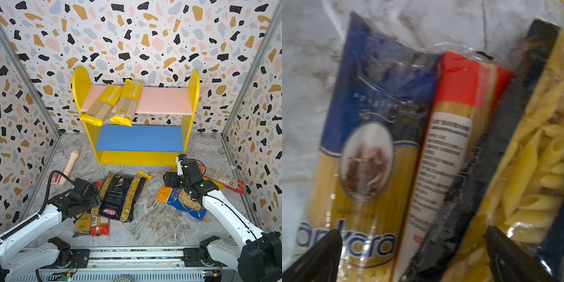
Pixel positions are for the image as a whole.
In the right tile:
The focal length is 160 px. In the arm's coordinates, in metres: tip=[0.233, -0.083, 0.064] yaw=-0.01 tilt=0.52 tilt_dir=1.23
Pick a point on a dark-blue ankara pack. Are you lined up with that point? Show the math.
Dark-blue ankara pack: pixel (367, 156)
Going straight down, the gripper lands at: (404, 216)
Gap right in the image ≈ -0.028 m
Gap up in the image ≈ 0.046 m
Image right, in the arm's axes = (cos(yaw), sin(yaw)) = (cos(-0.01), sin(-0.01)) = (1.000, -0.010)
Image up, in the arm's axes = (-sin(yaw), cos(yaw)) = (0.010, 1.000)
Move = gap right * image right + gap up * image up = -0.028 * (1.000, -0.010) + 0.046 * (0.010, 1.000) = (-0.028, 0.046) m
New position = tip + move = (0.233, -0.083) + (-0.028, 0.046) = (0.205, -0.037) m
Distance to move = sqrt((-0.028)^2 + 0.046^2) = 0.054 m
Lined up (within 0.02 m)? 0.054 >= 0.02, so no
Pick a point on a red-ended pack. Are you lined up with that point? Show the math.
Red-ended pack: pixel (455, 136)
Going straight down, the gripper lands at: (404, 216)
Gap right in the image ≈ 0.040 m
Gap up in the image ≈ 0.060 m
Image right, in the arm's axes = (cos(yaw), sin(yaw)) = (cos(-0.01), sin(-0.01)) = (1.000, -0.010)
Image up, in the arm's axes = (-sin(yaw), cos(yaw)) = (0.010, 1.000)
Move = gap right * image right + gap up * image up = 0.040 * (1.000, -0.010) + 0.060 * (0.010, 1.000) = (0.041, 0.060) m
New position = tip + move = (0.233, -0.083) + (0.041, 0.060) = (0.274, -0.023) m
Distance to move = sqrt(0.041^2 + 0.060^2) = 0.073 m
Lined up (within 0.02 m)? 0.073 >= 0.02, so no
